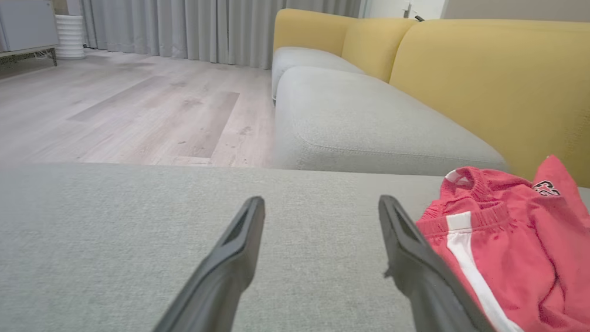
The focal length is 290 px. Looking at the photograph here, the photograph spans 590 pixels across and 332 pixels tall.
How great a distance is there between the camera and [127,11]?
124.55 inches

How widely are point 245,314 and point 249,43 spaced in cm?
357.1

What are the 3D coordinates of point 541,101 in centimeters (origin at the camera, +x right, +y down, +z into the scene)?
(59.8, -16.0, 64.3)

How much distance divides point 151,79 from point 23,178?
2264mm

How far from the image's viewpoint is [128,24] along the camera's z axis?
3.211m

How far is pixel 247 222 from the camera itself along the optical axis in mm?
89

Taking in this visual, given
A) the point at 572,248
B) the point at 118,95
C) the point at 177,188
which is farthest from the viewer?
the point at 118,95

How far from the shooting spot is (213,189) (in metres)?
0.326

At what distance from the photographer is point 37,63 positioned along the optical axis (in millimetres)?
2368

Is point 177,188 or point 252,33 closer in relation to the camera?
point 177,188

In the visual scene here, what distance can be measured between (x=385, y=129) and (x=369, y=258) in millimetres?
491

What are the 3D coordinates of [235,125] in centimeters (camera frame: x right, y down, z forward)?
(-32.2, -21.8, 161.4)

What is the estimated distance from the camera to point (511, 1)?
113.7cm

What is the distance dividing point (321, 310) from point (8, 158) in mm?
1341

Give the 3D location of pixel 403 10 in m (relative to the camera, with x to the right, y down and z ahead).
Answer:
(0.819, -1.177, 2.151)

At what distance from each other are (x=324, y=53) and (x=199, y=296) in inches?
98.64

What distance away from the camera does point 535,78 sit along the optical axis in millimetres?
667

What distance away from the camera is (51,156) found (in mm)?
1092

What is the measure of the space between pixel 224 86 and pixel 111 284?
2395 millimetres

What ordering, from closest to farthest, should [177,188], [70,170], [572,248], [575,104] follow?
[572,248]
[177,188]
[70,170]
[575,104]

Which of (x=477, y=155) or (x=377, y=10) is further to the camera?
(x=377, y=10)

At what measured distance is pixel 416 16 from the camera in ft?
6.131

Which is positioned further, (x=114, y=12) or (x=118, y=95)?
(x=114, y=12)
